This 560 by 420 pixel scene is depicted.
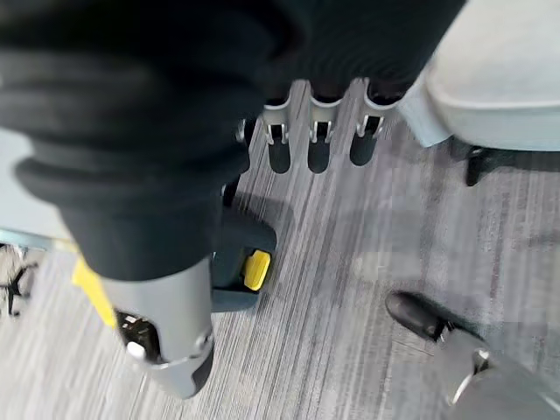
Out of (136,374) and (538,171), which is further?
(136,374)

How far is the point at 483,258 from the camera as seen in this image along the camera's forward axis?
0.523 meters

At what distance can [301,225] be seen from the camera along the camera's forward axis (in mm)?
768

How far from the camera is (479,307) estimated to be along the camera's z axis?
0.506 metres

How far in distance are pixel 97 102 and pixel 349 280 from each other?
66.4 centimetres

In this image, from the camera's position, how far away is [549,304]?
1.483ft

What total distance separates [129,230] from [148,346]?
0.030m

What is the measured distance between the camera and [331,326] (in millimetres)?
641

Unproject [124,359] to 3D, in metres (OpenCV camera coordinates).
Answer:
(-0.552, 0.527, 1.069)

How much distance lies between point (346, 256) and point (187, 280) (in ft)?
2.119

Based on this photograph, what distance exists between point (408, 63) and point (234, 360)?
83.1 cm

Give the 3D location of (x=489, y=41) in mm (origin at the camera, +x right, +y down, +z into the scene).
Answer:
(216, -176, 266)

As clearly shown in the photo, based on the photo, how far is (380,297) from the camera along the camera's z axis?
0.601 m

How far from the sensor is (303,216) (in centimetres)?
77.6

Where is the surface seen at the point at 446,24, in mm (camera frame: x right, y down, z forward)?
(39, -43, 59)

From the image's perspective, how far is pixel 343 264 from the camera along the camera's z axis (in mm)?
668

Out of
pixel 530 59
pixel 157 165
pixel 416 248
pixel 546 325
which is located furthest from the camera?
pixel 416 248

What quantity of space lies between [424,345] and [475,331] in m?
0.090

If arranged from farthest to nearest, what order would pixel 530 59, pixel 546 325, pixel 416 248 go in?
pixel 416 248
pixel 546 325
pixel 530 59

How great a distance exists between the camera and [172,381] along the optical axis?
7.6 cm

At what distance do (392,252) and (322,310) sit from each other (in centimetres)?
21.1

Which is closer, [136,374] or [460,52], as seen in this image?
[460,52]

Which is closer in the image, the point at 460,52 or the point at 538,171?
the point at 460,52
